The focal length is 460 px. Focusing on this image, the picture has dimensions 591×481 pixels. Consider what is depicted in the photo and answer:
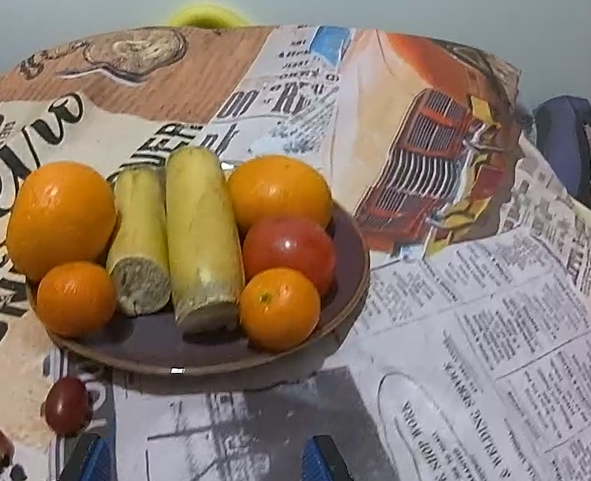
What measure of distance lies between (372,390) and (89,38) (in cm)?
57.9

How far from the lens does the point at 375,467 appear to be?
16.9 cm

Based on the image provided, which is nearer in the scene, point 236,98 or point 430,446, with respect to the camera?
point 430,446

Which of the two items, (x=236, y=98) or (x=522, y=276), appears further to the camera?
(x=236, y=98)

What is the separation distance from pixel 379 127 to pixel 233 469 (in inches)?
12.25

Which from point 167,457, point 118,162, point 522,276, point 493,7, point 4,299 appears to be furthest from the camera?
point 493,7

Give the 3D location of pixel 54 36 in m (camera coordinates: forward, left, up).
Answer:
(1.205, 0.697, 0.679)

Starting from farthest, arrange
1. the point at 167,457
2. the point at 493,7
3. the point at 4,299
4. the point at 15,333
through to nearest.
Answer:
the point at 493,7
the point at 4,299
the point at 15,333
the point at 167,457

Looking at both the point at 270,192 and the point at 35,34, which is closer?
the point at 270,192

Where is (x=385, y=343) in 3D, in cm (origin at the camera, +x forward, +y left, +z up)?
(22.0, -4.5, -4.9)

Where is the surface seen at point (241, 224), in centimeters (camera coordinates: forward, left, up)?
(25.2, 3.0, 0.9)

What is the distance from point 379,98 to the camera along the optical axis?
16.66 inches

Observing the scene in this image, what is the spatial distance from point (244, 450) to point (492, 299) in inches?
6.37

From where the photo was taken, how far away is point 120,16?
3.903ft

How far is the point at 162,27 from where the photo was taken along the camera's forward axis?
590 millimetres

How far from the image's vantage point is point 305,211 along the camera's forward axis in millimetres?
254

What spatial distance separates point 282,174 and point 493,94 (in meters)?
0.346

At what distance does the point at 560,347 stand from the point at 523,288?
0.043 m

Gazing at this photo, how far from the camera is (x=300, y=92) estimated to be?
44.3 cm

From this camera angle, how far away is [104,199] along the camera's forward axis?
0.705ft

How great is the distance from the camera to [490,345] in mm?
221

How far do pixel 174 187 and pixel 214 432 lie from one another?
0.128 meters

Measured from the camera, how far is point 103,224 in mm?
213
